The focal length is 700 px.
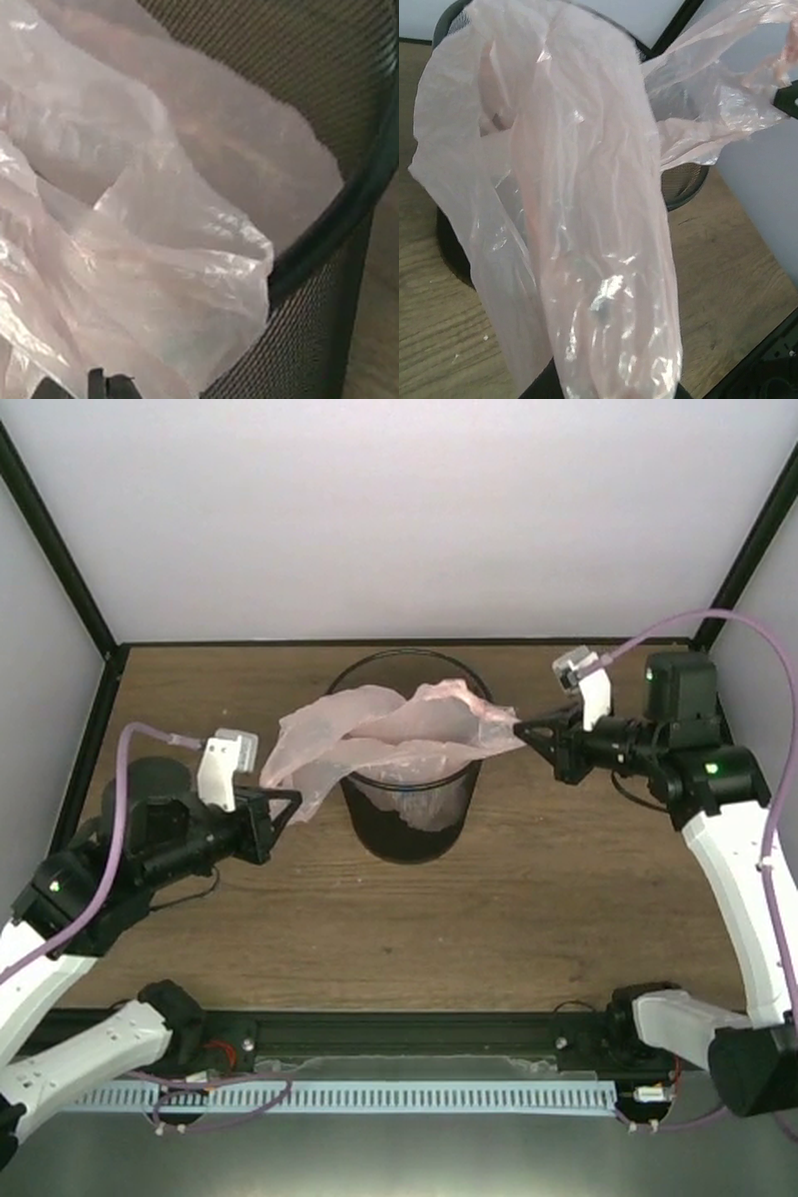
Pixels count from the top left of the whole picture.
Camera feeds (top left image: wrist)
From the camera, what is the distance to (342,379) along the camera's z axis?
38.6 centimetres

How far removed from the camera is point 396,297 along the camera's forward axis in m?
0.448

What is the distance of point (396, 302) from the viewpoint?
1.461ft

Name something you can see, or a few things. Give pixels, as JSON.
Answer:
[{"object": "bin", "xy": [311, 324]}]

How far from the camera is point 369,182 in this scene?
178 millimetres
